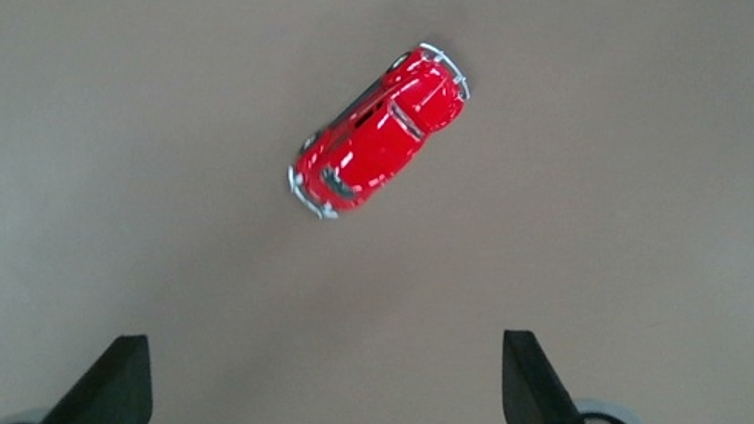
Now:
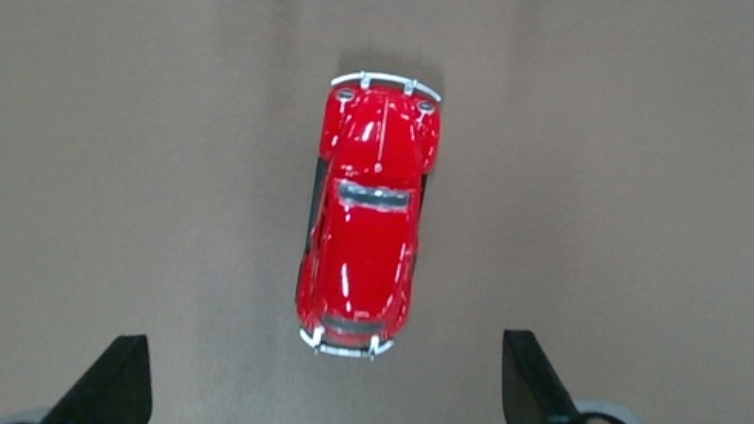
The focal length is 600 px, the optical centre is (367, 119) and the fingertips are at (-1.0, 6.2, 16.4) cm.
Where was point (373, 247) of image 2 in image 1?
[380, 151]
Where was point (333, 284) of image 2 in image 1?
[337, 157]
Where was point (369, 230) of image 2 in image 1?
[385, 140]
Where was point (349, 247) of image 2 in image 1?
[364, 141]
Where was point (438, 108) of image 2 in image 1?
[465, 102]
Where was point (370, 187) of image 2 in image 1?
[405, 114]
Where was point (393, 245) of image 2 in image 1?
[391, 160]
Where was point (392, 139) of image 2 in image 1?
[434, 99]
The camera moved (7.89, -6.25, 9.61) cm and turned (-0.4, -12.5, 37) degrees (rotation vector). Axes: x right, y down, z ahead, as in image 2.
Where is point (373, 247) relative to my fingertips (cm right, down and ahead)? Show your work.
In image 1: (380, 151)
Lens distortion: small
Without the rotation = (380, 151) rotated by (0.4, 12.5, -37) degrees = (521, 91)
Shift in y = 91 - 247 = -156 px
Pixels from centre = 91 - 119 = -28 px
Depth = (focal length * move down - pixels from centre * move ahead) / shift = (600 * (-6.25) - (-28) * 9.61) / (-156) = (-3750 - (-269.08)) / (-156) = -3480.92 / (-156) = 22.3 cm
Right of the camera = (x - centre x) * depth / focal length = (373 - 367) * 22.3 / 600 = 0.2 cm
Down from the camera = (y - centre y) * depth / focal length = (247 - 119) * 22.3 / 600 = 4.8 cm
From the fingertips = (right, down, depth) - fingertips = (0.2, 4.8, 22.3) - (-1.0, 6.2, 16.4) = (1.2, -1.4, 5.9) cm
Between the fingers? no
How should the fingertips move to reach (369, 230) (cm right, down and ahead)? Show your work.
In image 1: (385, 140)
Lens distortion: small
Without the rotation = (385, 140) rotated by (0.4, 12.5, -37) degrees = (518, 79)
Shift in y = 79 - 230 = -151 px
Pixels from centre = 79 - 119 = -40 px
Depth = (focal length * move down - pixels from centre * move ahead) / shift = (600 * (-6.25) - (-40) * 9.61) / (-151) = (-3750 - (-384.4)) / (-151) = -3365.6 / (-151) = 22.3 cm
Right of the camera = (x - centre x) * depth / focal length = (369 - 367) * 22.3 / 600 = 0.1 cm
Down from the camera = (y - centre y) * depth / focal length = (230 - 119) * 22.3 / 600 = 4.1 cm
From the fingertips = (right, down, depth) - fingertips = (0.1, 4.1, 22.3) - (-1.0, 6.2, 16.4) = (1.1, -2.1, 5.9) cm
Between the fingers? no
